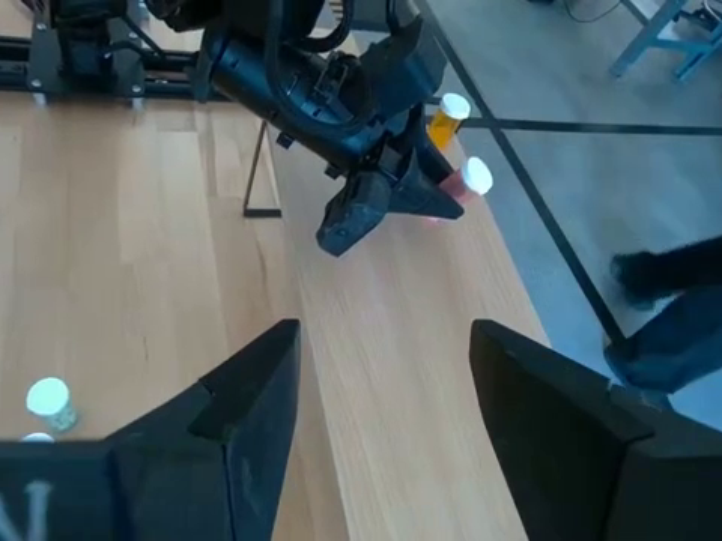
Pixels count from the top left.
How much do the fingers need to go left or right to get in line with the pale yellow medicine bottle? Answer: Maybe 0.092 metres to the right.
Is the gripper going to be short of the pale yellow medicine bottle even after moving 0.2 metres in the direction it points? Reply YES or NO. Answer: YES
